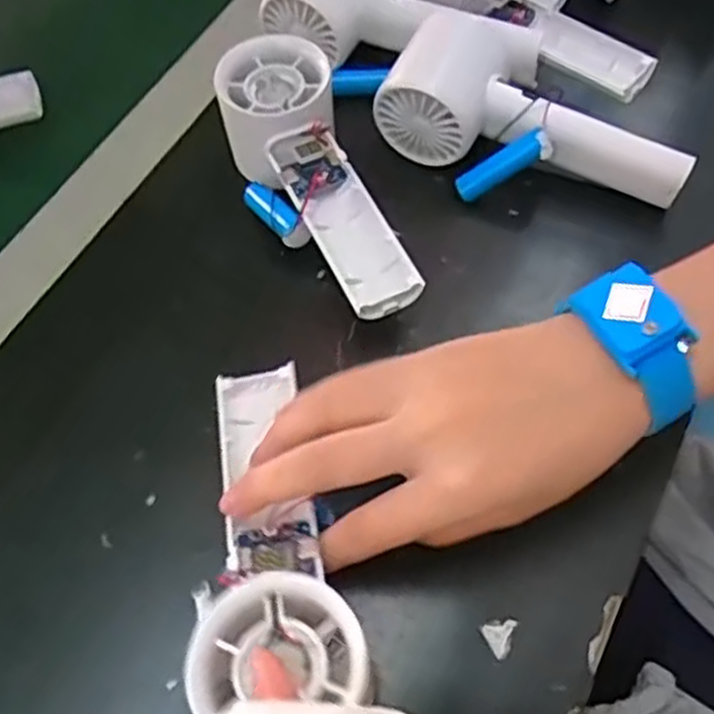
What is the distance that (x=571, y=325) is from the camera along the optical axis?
28.6cm

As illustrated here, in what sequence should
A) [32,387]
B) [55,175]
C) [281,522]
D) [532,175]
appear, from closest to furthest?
[281,522] → [32,387] → [532,175] → [55,175]

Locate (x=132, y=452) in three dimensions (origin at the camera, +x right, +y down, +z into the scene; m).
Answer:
(-0.100, 0.043, 0.340)

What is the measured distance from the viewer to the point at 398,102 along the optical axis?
0.38 m

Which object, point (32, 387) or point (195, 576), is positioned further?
point (32, 387)

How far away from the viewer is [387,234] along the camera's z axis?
0.35 meters

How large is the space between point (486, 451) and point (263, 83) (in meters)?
0.23

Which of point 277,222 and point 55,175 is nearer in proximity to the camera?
point 277,222

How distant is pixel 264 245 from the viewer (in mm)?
389

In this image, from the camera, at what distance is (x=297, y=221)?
0.36 meters

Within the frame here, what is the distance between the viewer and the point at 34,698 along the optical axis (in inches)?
11.55

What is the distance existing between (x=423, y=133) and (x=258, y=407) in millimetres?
170

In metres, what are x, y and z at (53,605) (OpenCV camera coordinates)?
(-0.124, 0.102, 0.311)

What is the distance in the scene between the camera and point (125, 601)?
1.011 feet

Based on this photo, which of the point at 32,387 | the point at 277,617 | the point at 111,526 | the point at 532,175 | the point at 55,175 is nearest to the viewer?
the point at 277,617

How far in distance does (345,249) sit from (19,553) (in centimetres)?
19.6

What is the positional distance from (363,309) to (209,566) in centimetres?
12.7

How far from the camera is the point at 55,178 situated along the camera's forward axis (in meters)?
0.49

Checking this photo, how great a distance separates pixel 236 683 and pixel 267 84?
28.3cm

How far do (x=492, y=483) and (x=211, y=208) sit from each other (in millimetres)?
226

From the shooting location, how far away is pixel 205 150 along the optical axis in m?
0.41

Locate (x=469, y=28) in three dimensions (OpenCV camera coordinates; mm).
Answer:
(59, -173, 400)

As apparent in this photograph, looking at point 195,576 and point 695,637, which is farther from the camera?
point 695,637
